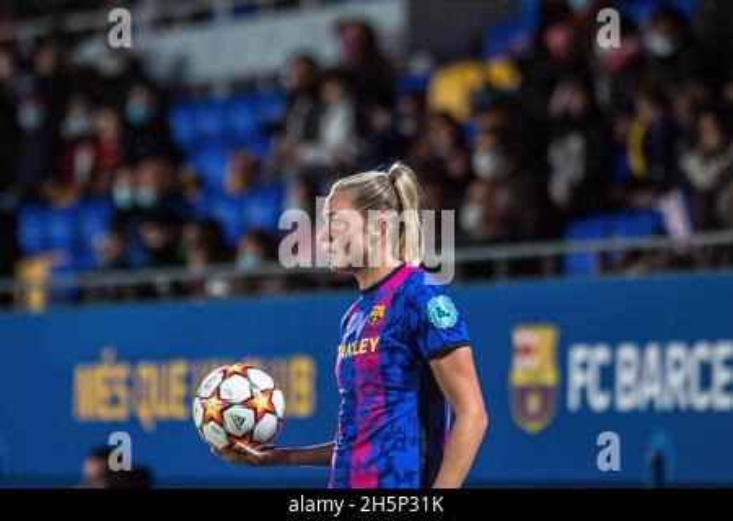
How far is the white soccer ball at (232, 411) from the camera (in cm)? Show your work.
Opposite edges: (192, 407), (285, 407)
True size ≈ 30.9 cm
Size in the image = 285 - 192 = 93 px
Focal length ≈ 1840 px
Depth = focal length × true size / size in the image = 1840 × 30.9 / 93 = 611.4 cm
